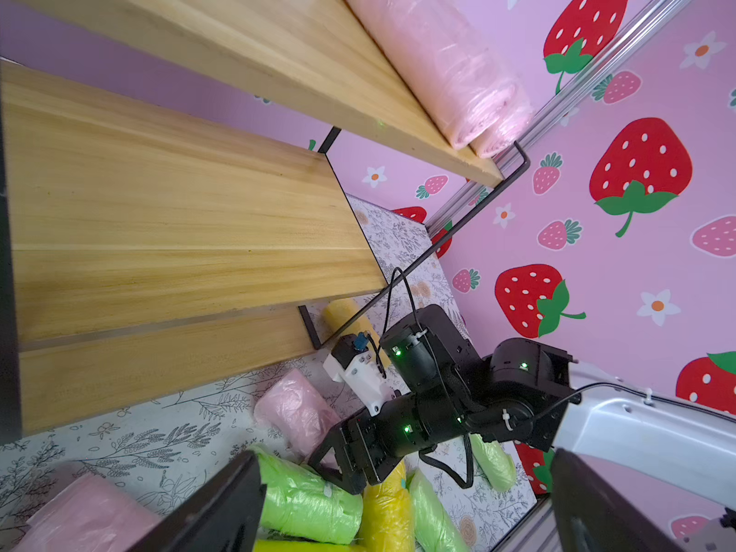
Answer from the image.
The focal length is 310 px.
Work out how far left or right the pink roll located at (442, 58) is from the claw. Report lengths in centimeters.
right 1.9
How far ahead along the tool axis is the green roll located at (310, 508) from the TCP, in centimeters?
11.9
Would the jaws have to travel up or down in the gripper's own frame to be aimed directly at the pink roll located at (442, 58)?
up
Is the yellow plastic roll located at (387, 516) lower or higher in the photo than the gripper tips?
lower
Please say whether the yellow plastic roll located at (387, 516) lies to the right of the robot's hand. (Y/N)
N
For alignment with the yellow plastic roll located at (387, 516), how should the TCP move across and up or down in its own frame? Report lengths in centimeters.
left 2.9 / down 30.4
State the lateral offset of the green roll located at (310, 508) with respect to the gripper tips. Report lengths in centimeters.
left 10.1
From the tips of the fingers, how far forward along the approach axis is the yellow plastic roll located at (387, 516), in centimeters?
14.9
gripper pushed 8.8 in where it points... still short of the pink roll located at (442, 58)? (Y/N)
N
